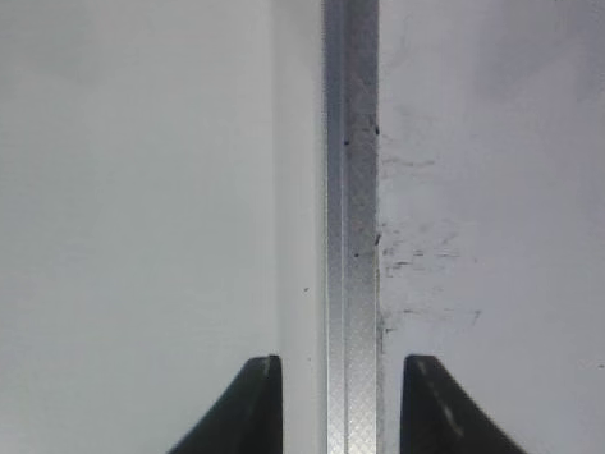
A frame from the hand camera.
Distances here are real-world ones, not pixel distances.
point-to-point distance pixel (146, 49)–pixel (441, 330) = 152 millimeters.
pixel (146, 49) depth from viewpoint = 229 millimeters.
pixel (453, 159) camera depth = 231 millimeters.
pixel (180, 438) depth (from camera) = 254 millimeters.
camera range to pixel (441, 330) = 243 millimeters.
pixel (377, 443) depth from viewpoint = 251 millimeters.
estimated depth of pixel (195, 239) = 240 millimeters.
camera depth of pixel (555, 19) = 222 millimeters.
